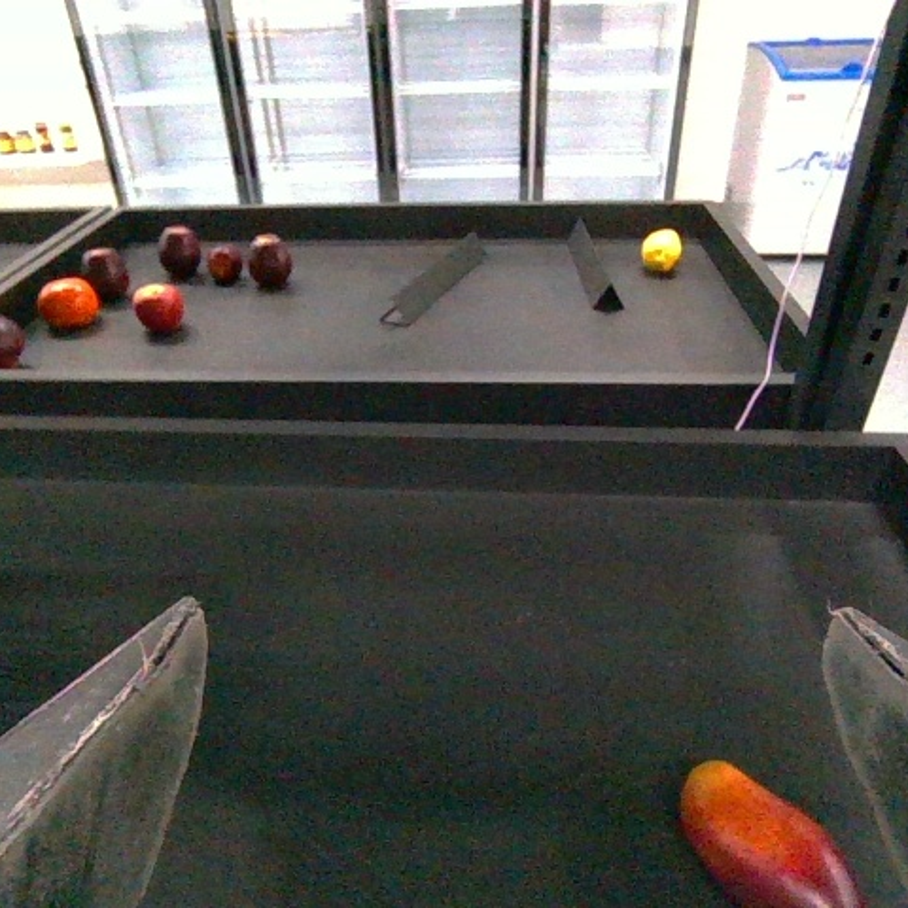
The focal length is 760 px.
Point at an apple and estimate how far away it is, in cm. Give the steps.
Pixel: (156, 301)
Endpoints: (135, 309), (184, 309)
Span in the image = 184 - 135 = 49 px
True span ≈ 7.2 cm
Distance from the camera = focal length × true span / span in the image = 760 × 7.2 / 49 = 111.7 cm
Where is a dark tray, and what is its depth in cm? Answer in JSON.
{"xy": [487, 634], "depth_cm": 64.7}
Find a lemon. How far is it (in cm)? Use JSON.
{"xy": [664, 246], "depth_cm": 130.1}
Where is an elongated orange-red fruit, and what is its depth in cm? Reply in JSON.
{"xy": [768, 855], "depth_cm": 44.0}
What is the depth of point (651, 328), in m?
1.119
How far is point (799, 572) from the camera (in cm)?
70.3
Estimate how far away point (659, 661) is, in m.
0.619
